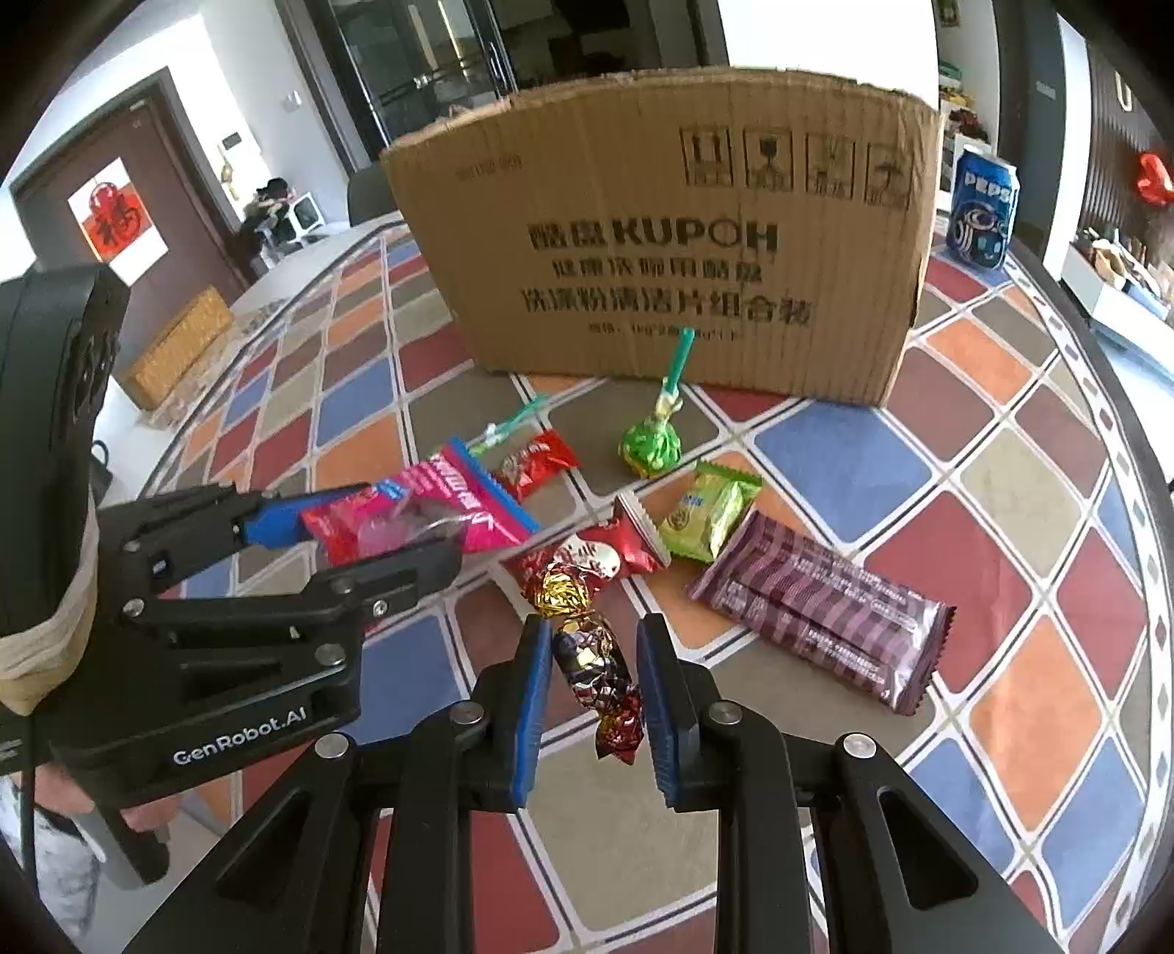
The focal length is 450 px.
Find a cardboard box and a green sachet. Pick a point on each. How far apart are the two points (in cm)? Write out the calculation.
Cardboard box: pixel (585, 220), depth ≈ 15.6 cm
Green sachet: pixel (715, 505), depth ≈ 16.4 cm
Difference across the image ≈ 12.4 cm
Depth difference = 16.4 − 15.6 = 0.8 cm
Distance = √(difference across the image² + depth difference²) = √(12.4² + 0.8²) = 12.4 cm
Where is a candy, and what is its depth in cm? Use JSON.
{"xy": [866, 627], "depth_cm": 13.2}
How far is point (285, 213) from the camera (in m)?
1.38
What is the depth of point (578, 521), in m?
0.19
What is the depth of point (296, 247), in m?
1.53
